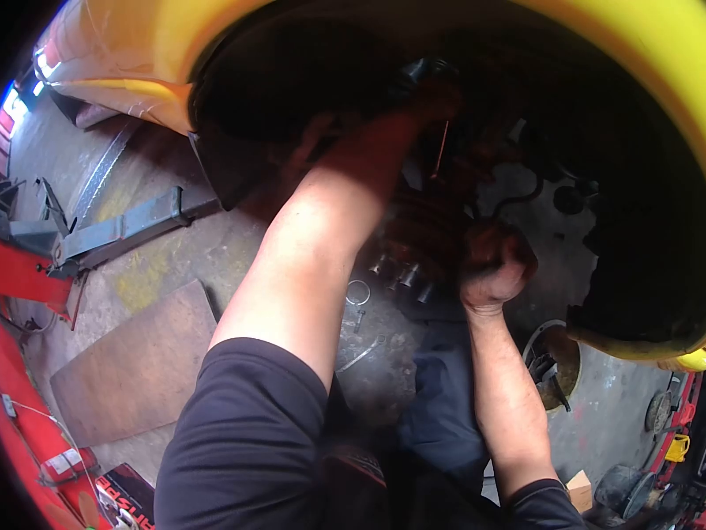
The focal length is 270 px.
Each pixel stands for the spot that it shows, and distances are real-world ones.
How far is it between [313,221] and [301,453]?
0.517 feet

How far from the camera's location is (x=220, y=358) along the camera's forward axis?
0.477ft

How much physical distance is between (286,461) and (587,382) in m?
1.377

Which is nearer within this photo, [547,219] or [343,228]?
[343,228]

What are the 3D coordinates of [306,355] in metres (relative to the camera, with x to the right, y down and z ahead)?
(-0.029, 0.053, 0.156)

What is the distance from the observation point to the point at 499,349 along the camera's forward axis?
264mm

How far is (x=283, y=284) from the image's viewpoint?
0.577ft

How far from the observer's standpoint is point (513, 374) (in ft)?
0.851

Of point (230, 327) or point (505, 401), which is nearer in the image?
point (230, 327)

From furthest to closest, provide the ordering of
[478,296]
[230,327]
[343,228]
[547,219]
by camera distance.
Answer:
[547,219]
[478,296]
[343,228]
[230,327]

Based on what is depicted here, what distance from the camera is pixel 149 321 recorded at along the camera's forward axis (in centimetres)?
68.1

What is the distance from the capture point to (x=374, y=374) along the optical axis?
77.4 cm

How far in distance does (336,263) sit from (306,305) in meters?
0.059

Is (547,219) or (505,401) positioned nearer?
(505,401)

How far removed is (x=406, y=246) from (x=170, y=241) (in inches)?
32.02

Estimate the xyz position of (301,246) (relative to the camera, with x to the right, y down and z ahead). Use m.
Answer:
(-0.038, -0.013, 0.196)

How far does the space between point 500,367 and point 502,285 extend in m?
0.112

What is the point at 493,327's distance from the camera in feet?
0.875

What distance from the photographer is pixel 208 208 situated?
2.761 feet

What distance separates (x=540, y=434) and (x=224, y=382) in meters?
0.355

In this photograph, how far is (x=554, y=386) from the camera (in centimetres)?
74.4

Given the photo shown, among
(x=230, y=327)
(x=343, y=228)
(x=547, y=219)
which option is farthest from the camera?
(x=547, y=219)

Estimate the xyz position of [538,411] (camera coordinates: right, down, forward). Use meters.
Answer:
(0.226, 0.184, 0.244)
